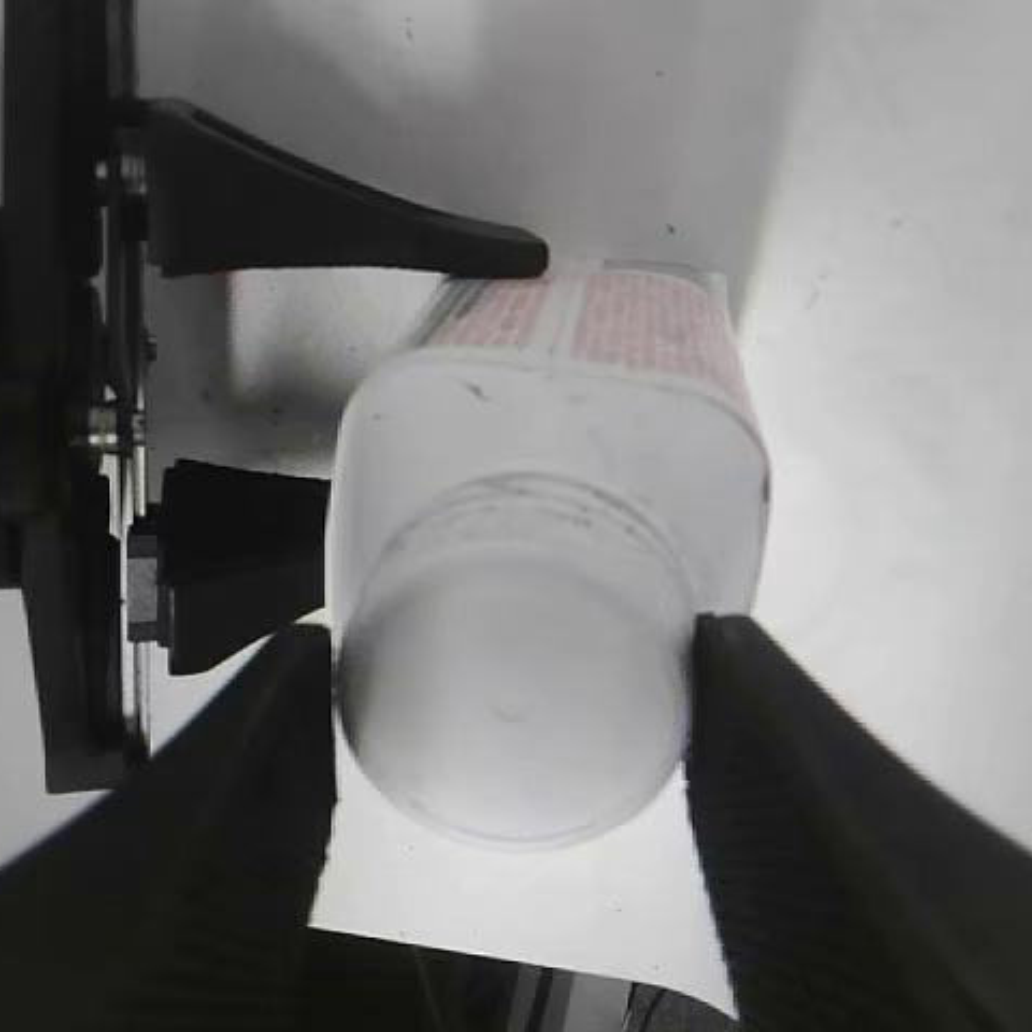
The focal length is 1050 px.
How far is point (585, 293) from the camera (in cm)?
16.8
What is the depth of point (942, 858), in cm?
7.3
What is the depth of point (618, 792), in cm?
11.5
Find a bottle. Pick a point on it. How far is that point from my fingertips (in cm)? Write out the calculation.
Where the fingertips would meet: pixel (513, 698), depth ≈ 12.1 cm
Bottle: pixel (549, 495), depth ≈ 11.7 cm
Forward = object depth − fingertip depth = 11.7 − 12.1 = -0.4 cm
Right of the fingertips ≈ 0.4 cm
Down from the fingertips ≈ -2.3 cm
Straight-line distance = √(forward² + right² + down²) = √((-0.4)² + 0.4² + (-2.3)²) = 2.4 cm
